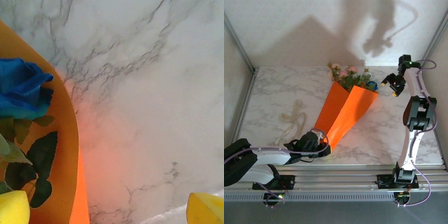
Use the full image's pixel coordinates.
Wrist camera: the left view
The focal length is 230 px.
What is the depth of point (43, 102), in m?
0.172
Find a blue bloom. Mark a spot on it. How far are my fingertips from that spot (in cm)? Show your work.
Where the fingertips would meet: at (107, 203), depth ≈ 9.3 cm
Blue bloom: at (8, 85), depth ≈ 15.6 cm
Ahead = object depth − fingertip depth = 15.6 − 9.3 = 6.3 cm
Right of the fingertips ≈ -6.8 cm
Down from the fingertips ≈ -5.7 cm
Total distance = √(ahead² + right² + down²) = √(6.3² + (-6.8)² + (-5.7)²) = 10.9 cm
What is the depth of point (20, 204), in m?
0.086
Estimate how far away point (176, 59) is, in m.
0.163
